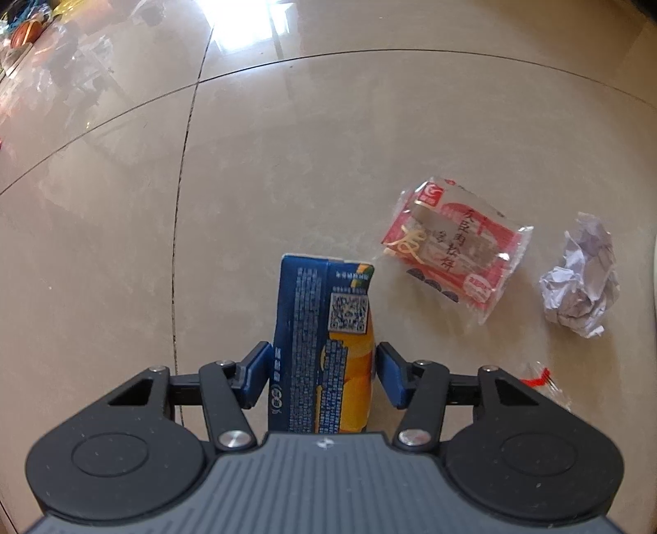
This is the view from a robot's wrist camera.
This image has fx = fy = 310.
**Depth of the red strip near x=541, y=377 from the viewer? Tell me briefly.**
Around 6.6 inches.

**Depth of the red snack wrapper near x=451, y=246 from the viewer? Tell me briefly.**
Around 6.9 inches.

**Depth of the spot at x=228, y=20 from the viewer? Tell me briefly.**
Around 11.0 inches.

